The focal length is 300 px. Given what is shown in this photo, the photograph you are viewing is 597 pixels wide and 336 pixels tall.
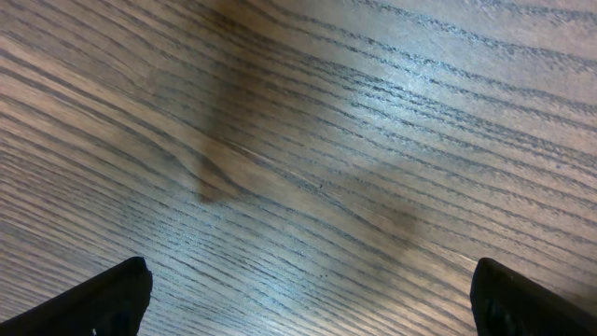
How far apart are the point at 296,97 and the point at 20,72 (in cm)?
9.8

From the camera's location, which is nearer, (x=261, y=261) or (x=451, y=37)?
(x=451, y=37)

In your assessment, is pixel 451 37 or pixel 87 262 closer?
pixel 451 37

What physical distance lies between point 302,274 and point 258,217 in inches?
1.28

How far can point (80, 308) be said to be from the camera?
0.07 m

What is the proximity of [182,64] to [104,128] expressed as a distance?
0.127 feet

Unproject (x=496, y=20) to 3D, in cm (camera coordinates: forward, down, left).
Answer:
(10.2, -5.1, -6.7)

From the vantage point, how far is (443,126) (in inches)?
4.44

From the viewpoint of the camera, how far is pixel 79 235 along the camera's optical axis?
126mm

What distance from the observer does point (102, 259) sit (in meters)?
0.13

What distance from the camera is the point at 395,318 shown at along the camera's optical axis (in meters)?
0.14

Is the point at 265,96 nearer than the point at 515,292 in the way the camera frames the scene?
No

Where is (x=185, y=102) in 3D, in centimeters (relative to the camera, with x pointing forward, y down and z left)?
(11.0, -2.4, 4.2)

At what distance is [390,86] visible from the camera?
0.356 ft

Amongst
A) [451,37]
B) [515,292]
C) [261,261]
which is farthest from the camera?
[261,261]

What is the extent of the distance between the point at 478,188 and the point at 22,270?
0.20 metres

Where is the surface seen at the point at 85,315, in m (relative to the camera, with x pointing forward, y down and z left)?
(0.068, 0.033, 0.049)

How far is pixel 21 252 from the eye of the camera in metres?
0.13

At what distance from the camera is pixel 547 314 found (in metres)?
0.07

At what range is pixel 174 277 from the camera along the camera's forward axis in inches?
5.20

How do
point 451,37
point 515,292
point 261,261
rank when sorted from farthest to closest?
point 261,261, point 451,37, point 515,292

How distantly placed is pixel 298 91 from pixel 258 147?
25 mm

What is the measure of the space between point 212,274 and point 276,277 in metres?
0.03
